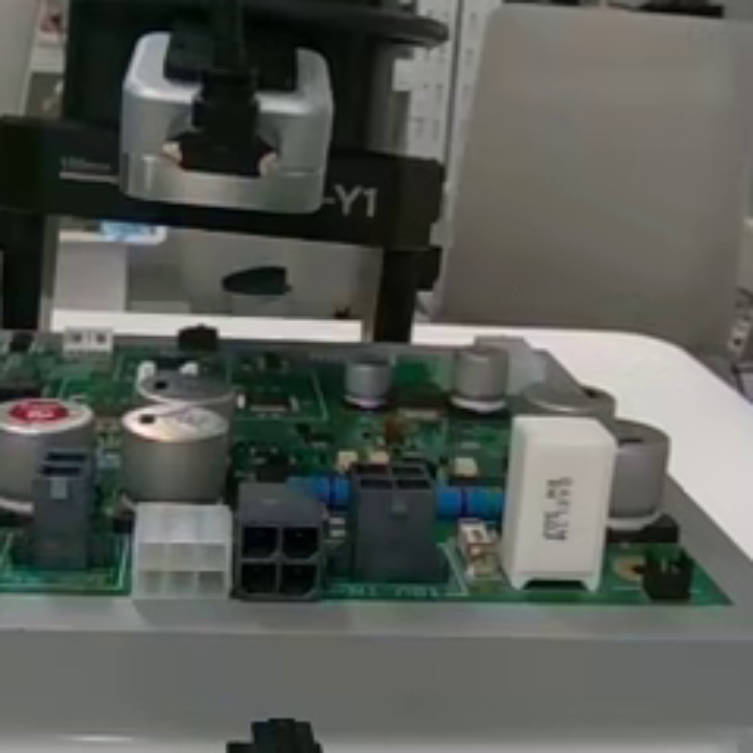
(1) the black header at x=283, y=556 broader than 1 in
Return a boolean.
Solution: false
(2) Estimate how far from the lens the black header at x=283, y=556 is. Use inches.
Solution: 7.1 in
